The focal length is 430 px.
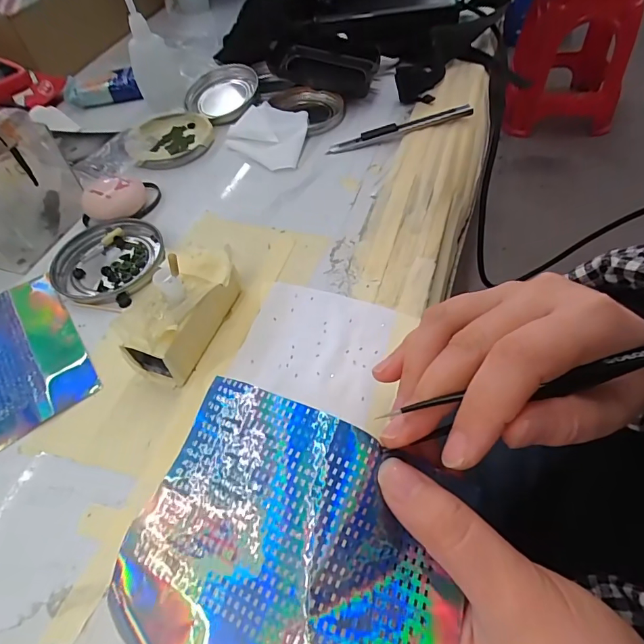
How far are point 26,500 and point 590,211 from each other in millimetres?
2000

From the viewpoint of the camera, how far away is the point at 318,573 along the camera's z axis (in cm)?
14.1

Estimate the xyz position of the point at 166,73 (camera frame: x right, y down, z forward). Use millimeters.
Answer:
(-163, -259, 443)

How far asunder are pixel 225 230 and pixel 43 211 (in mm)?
143

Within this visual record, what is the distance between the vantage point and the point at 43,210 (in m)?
0.330

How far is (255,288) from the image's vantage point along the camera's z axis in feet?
0.957

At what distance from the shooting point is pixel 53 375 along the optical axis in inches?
10.17

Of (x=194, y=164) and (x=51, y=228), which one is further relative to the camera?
(x=194, y=164)

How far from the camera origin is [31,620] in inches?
7.29

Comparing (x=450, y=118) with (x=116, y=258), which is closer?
(x=116, y=258)

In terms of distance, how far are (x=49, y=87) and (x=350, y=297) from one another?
1.505 feet

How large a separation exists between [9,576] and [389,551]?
0.178 meters

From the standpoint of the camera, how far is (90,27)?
62.4cm

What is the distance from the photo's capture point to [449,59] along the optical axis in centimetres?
43.8

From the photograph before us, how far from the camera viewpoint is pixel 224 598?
145mm

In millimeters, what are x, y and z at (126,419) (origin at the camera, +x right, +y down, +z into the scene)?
(-111, 55, 241)

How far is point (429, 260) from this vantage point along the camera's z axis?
0.289m

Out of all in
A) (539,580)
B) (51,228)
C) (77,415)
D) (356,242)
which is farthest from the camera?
(51,228)

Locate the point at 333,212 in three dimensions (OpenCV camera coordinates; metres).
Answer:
(0.009, -0.085, 0.331)

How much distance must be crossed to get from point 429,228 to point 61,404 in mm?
266

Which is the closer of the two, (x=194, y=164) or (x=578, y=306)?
(x=578, y=306)

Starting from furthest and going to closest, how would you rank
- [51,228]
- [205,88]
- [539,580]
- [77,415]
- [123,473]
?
[205,88] > [51,228] > [77,415] > [123,473] > [539,580]

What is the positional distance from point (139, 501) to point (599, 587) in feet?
0.708
